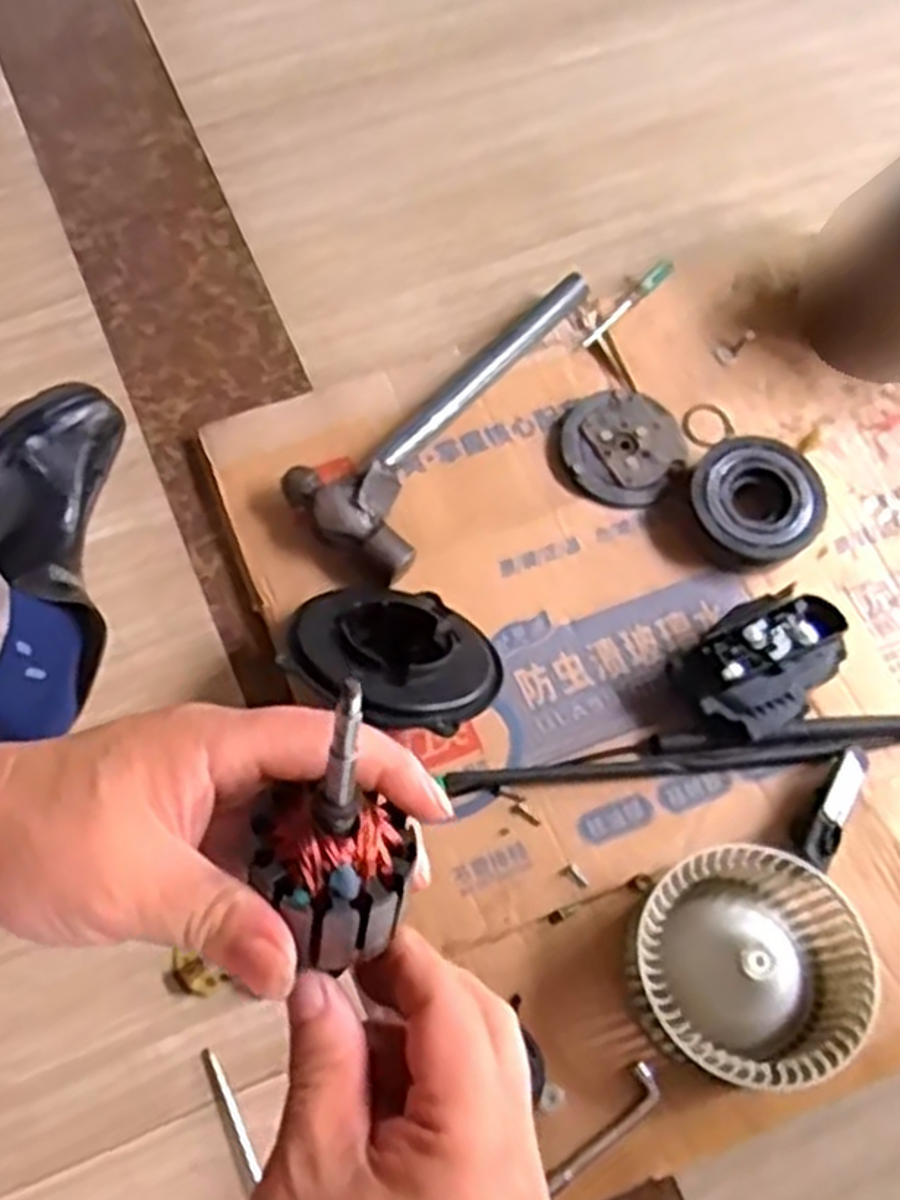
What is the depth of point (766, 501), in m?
0.802
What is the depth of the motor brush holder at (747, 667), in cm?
75.9
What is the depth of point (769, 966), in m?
0.637
